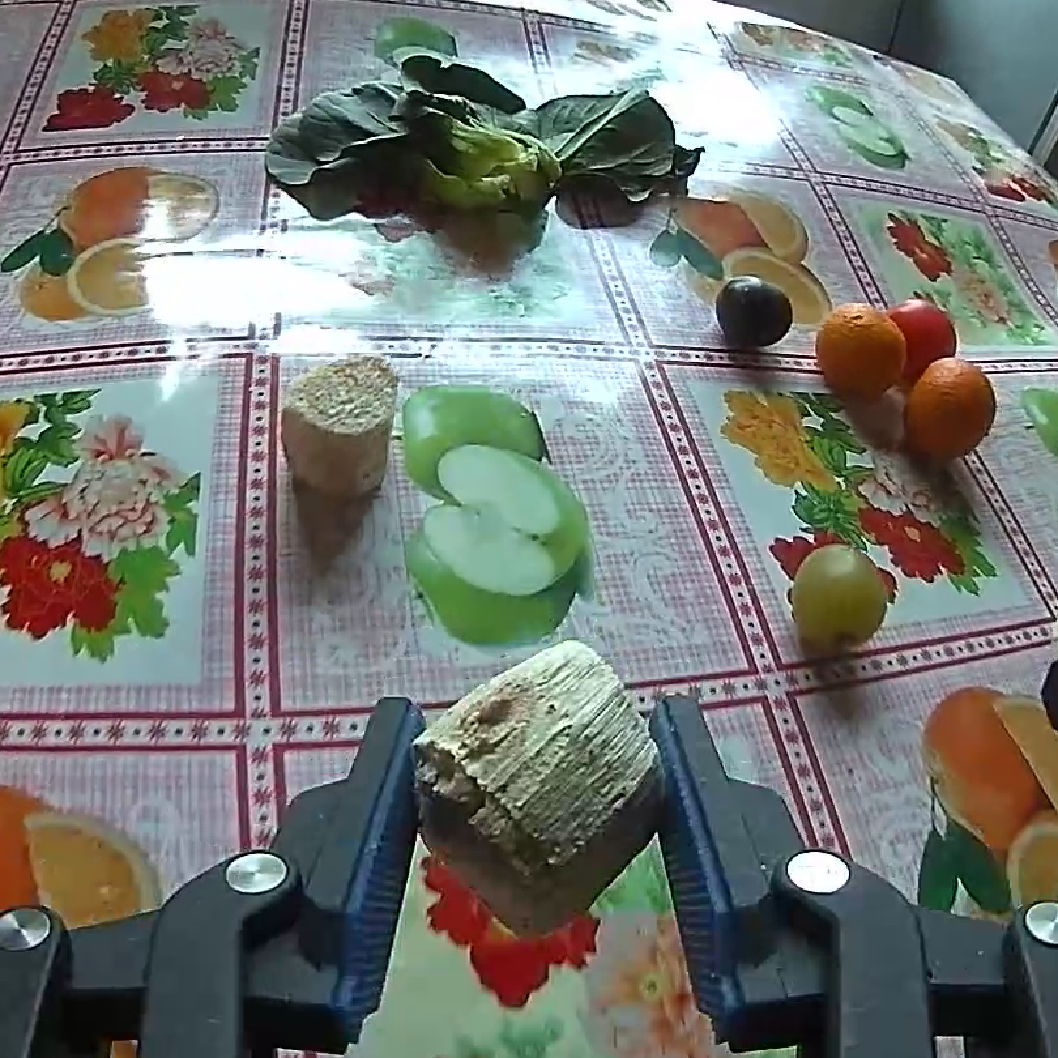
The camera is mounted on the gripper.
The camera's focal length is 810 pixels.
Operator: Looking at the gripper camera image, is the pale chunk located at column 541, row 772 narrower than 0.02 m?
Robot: No.
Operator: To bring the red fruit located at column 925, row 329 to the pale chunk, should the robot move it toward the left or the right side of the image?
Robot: Left.
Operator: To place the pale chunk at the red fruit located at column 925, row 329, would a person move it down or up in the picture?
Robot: Up.
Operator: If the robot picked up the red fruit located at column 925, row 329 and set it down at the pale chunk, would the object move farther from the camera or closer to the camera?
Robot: Closer.
